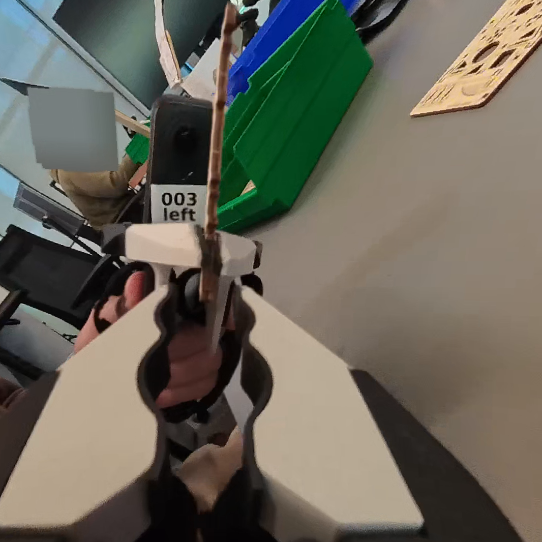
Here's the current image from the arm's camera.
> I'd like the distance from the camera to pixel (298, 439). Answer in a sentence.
Along the camera's viewing axis, pixel (298, 439) is 0.075 m out.
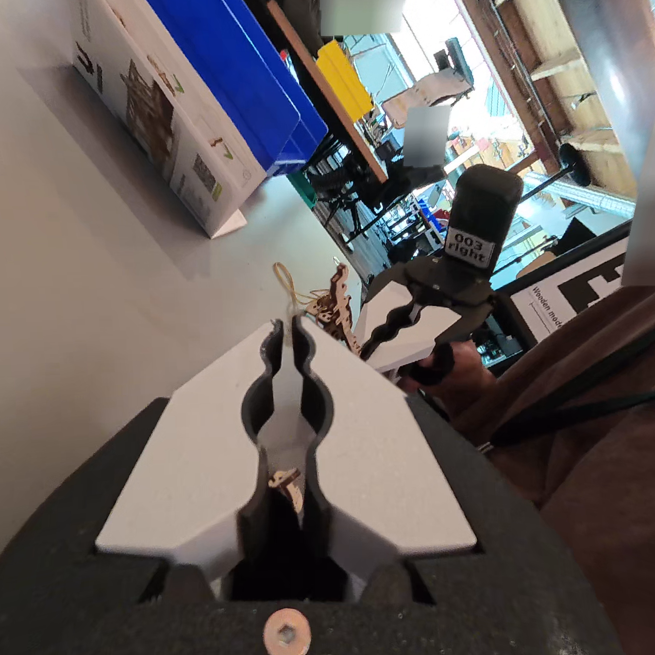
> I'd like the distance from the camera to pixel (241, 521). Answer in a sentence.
Along the camera's viewing axis, pixel (241, 521) is 0.064 m out.
